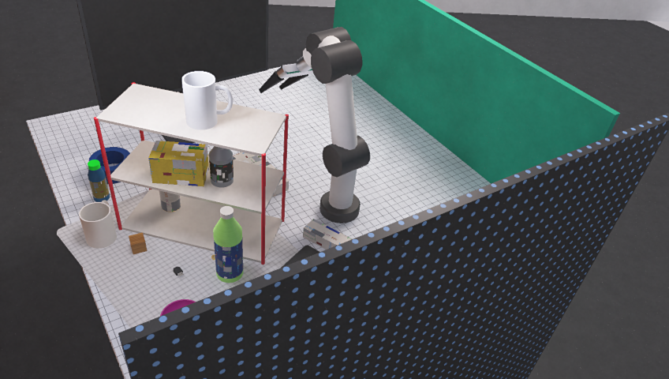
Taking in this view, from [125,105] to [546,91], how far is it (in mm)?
1063

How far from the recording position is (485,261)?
3.667ft

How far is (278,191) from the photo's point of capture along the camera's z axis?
1610 mm

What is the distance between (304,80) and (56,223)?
1180mm

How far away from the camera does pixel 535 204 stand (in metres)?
1.08

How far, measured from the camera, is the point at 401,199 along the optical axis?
164.8 centimetres

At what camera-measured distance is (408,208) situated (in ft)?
5.31

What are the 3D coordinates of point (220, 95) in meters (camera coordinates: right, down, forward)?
(-0.413, -0.338, 2.004)

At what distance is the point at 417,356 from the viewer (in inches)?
48.03

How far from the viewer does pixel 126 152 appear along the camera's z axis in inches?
64.03

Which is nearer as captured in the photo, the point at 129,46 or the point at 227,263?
the point at 227,263

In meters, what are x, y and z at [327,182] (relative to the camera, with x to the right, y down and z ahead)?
(-0.023, -0.020, 1.677)

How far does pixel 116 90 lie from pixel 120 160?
0.677 ft

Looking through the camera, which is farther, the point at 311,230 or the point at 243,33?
the point at 243,33

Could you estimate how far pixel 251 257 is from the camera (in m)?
1.41

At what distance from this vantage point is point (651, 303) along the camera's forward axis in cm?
222.7

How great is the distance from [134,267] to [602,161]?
1.09 m

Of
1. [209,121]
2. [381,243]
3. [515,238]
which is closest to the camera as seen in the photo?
[381,243]

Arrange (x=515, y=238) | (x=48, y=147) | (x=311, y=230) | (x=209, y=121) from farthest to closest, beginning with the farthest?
1. (x=48, y=147)
2. (x=311, y=230)
3. (x=209, y=121)
4. (x=515, y=238)

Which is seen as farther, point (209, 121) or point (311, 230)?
point (311, 230)

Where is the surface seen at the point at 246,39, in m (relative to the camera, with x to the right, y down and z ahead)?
(-0.280, -0.475, 1.760)

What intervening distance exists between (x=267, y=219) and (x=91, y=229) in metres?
0.45

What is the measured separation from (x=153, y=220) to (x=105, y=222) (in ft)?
0.47
